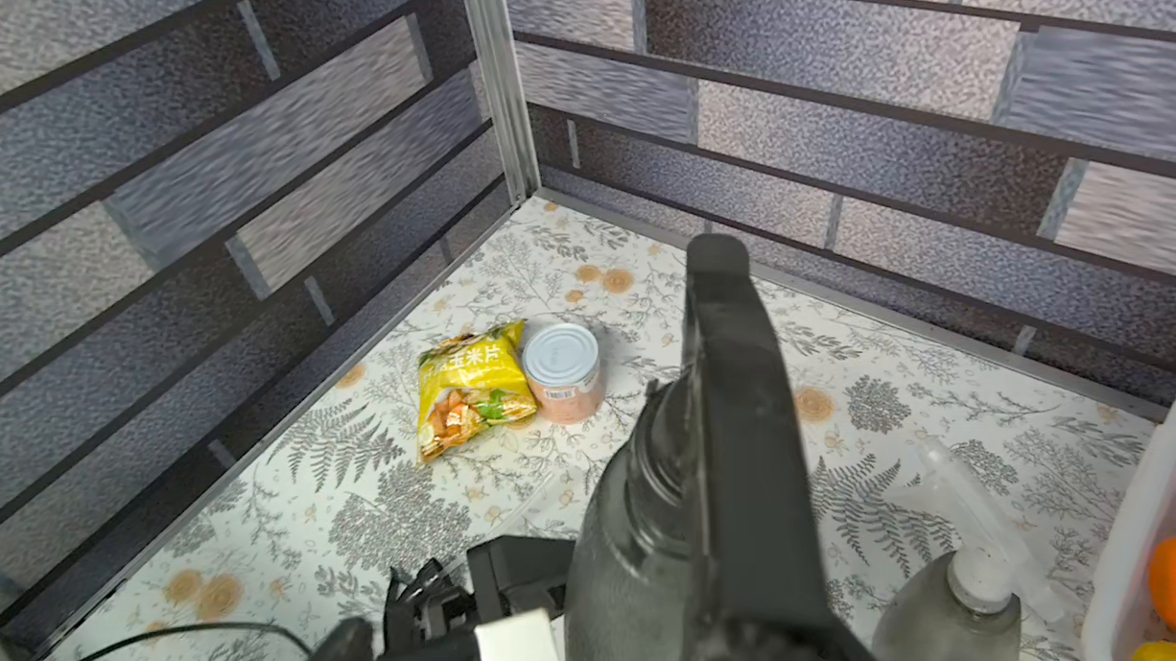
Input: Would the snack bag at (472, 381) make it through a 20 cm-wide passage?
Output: yes
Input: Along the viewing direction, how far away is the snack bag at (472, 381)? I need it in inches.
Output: about 25.2 in
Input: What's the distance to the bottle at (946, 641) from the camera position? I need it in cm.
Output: about 37.7 cm
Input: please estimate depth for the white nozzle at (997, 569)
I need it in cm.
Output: about 34.3 cm
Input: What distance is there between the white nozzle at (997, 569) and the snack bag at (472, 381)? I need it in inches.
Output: about 17.6 in
